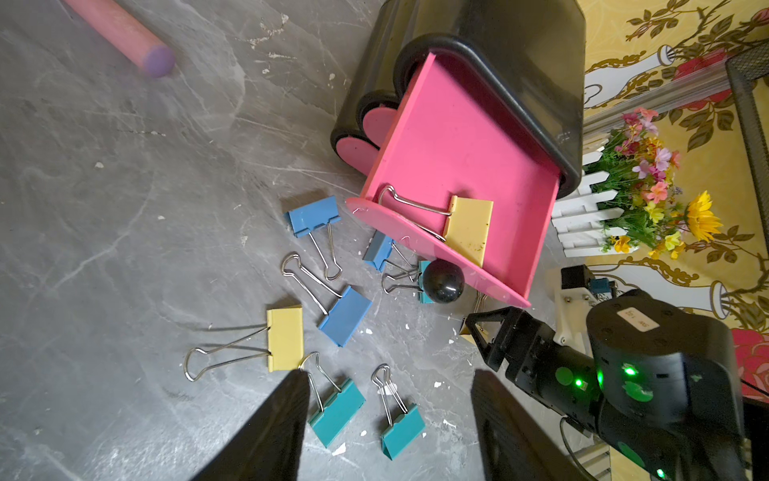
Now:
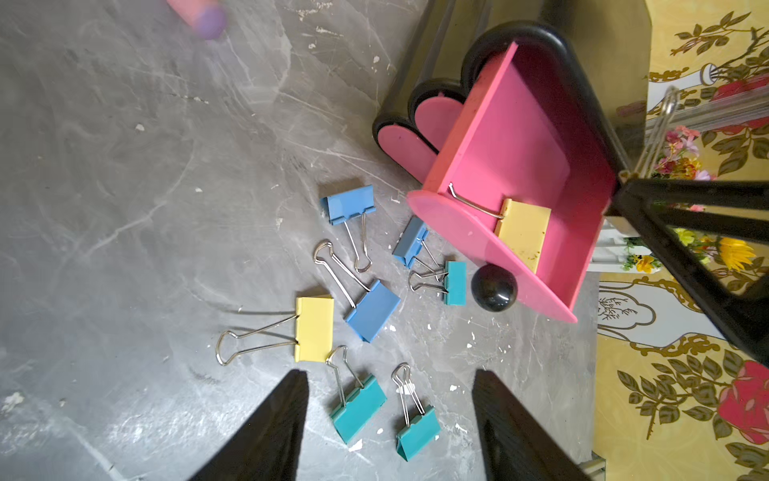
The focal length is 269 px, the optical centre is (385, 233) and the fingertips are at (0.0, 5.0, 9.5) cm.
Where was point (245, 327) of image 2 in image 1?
[216, 343]
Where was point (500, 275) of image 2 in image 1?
[445, 268]
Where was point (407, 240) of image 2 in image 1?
[375, 244]
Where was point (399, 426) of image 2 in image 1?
[382, 427]
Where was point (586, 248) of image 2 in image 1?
[538, 235]
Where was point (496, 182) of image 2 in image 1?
[440, 181]
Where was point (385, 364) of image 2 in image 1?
[363, 367]
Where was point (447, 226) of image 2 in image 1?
[388, 229]
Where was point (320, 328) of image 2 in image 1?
[291, 338]
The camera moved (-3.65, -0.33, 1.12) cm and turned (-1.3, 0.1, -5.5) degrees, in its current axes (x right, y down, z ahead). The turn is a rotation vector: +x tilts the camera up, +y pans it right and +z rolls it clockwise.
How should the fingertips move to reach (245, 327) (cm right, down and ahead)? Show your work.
Same point in image 1: (216, 343)
Lens distortion: small
With the camera's turn undone = (216, 343) rotated by (1.3, -0.1, 5.5) degrees = (207, 320)
Shift in x = 207 - 245 = -38 px
Pixels from centre = 207 - 385 = -178 px
Depth = (focal length * move right - pixels from centre * move ahead) / shift = (269 * (-3.65) - (-178) * 1.12) / (-38) = (-981.85 - (-199.36)) / (-38) = -782.49 / (-38) = 20.6 cm
Right of the camera: about -10.8 cm
Down from the camera: about 6.7 cm
From the fingertips = (right, down, depth) - fingertips = (-10.8, 6.7, 20.6) - (0.0, 5.0, 9.5) = (-10.8, 1.7, 11.1) cm
Between the fingers? no
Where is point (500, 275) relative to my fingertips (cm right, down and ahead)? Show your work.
Same point in image 1: (445, 268)
Lens distortion: small
With the camera's turn undone = (445, 268) rotated by (1.3, -0.1, 5.5) degrees = (441, 267)
Shift in x = 441 - 500 = -59 px
Pixels from centre = 441 - 385 = 56 px
Depth = (focal length * move right - pixels from centre * move ahead) / shift = (269 * (-3.65) - 56 * 1.12) / (-59) = (-981.85 - 62.72) / (-59) = -1044.57 / (-59) = 17.7 cm
Right of the camera: about 7.5 cm
Down from the camera: about 2.5 cm
From the fingertips = (right, down, depth) - fingertips = (7.5, 2.5, 17.7) - (0.0, 5.0, 9.5) = (7.5, -2.5, 8.2) cm
Between the fingers? no
